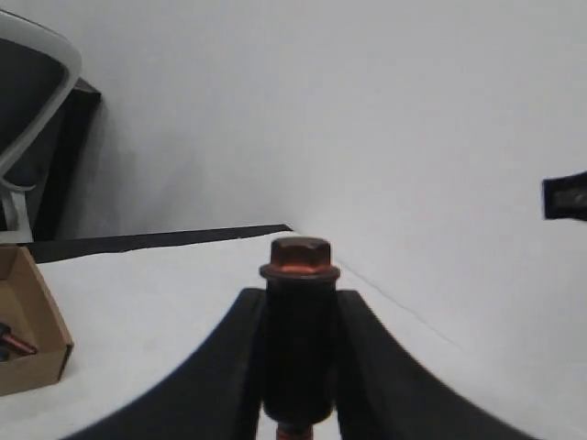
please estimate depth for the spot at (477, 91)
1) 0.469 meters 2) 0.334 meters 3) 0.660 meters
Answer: 3) 0.660 meters
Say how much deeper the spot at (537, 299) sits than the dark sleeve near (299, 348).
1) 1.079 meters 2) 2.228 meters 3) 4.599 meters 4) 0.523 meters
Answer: 4) 0.523 meters
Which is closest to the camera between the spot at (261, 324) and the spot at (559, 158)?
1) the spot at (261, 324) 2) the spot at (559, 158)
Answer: 1) the spot at (261, 324)
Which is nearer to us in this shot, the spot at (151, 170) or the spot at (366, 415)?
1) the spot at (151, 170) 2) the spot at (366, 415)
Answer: 2) the spot at (366, 415)
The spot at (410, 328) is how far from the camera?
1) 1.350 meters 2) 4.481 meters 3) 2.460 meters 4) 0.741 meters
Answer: 4) 0.741 meters
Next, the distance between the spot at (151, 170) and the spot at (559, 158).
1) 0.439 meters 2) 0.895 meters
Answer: 2) 0.895 meters
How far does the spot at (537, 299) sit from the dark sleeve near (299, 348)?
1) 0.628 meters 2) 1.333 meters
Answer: 1) 0.628 meters
